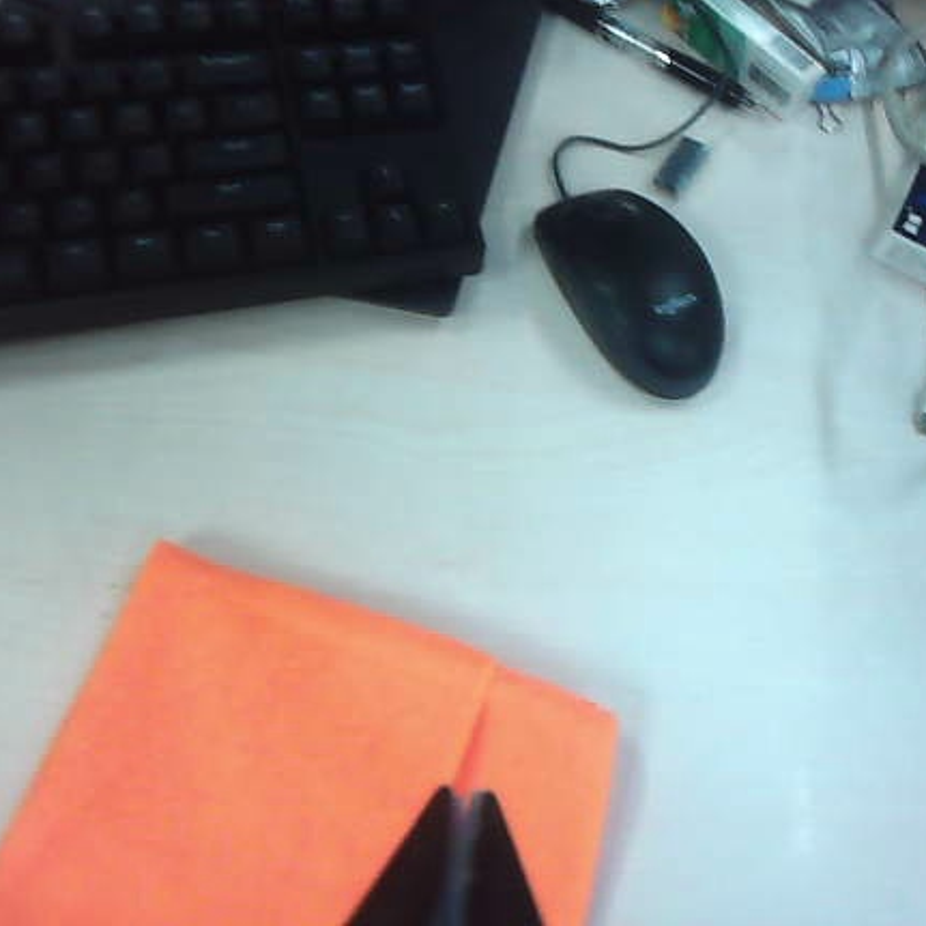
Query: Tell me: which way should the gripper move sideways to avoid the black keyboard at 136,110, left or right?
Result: right
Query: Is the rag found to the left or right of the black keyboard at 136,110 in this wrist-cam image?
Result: right
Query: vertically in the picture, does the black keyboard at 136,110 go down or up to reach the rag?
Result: down
